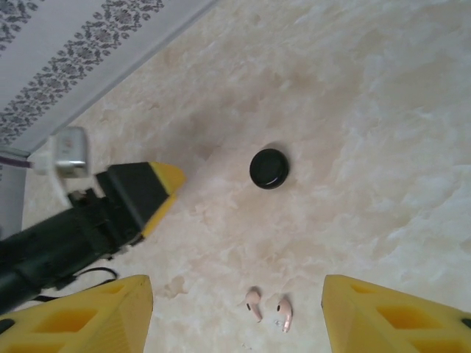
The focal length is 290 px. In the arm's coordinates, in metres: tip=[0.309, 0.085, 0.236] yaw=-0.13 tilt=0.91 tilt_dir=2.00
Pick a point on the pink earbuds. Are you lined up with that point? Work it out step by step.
Pink earbuds: at (254, 304)
Going straight down, the gripper lands at: (372, 271)
Gap right in the image ≈ -0.129 m
Gap up in the image ≈ -0.037 m
Image right, in the arm's axes = (cos(yaw), sin(yaw)) = (cos(-0.13), sin(-0.13)) = (0.992, -0.130)
Image up, in the arm's axes = (-sin(yaw), cos(yaw)) = (0.130, 0.992)
Move = gap right × image right + gap up × image up = -0.129 × (0.992, -0.130) + (-0.037) × (0.130, 0.992) = (-0.133, -0.020) m
Goal = tip + move = (0.309, 0.085) + (-0.133, -0.020) = (0.176, 0.065) m
Length of the move = √((-0.133)² + (-0.020)²) = 0.134 m
Lined up (within 0.02 m)? 0.134 ≥ 0.02, so no
